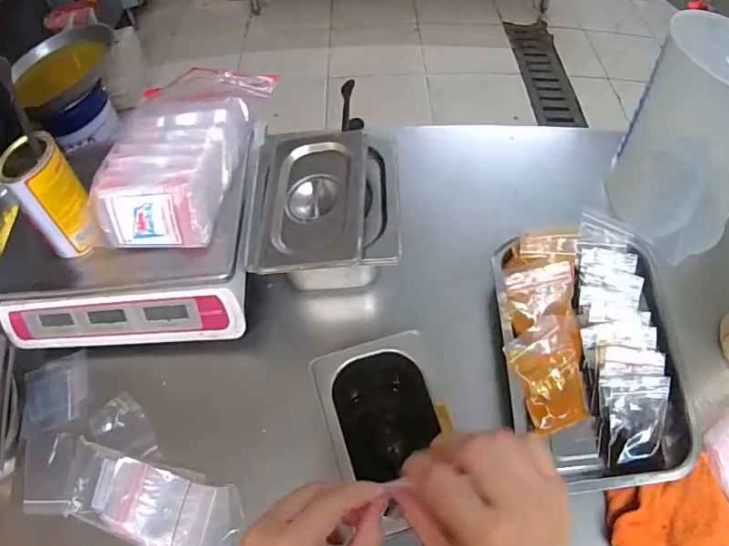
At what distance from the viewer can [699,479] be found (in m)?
0.49

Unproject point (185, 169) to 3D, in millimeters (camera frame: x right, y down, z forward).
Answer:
(-184, -110, 551)

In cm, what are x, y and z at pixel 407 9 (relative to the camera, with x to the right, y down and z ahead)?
(19.9, -124.4, 241.3)

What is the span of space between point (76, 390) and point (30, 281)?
146 millimetres

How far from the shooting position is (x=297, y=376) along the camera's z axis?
0.62 m

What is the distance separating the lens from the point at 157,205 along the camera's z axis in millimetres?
540

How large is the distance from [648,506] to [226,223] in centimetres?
54.2

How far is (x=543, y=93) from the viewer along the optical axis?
2086 mm

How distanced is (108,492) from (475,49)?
7.356 feet

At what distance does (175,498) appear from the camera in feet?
1.71

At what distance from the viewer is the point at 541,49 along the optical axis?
7.437 feet

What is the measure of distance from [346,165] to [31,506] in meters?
0.53

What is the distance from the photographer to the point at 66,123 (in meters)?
1.83

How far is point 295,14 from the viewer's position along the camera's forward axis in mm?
2492

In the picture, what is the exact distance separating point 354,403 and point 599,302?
0.30 m

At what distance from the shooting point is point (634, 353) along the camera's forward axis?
1.789 ft

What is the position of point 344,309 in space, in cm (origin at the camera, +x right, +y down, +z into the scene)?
(-2.4, 4.4, 67.7)

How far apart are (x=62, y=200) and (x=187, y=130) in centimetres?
16.1
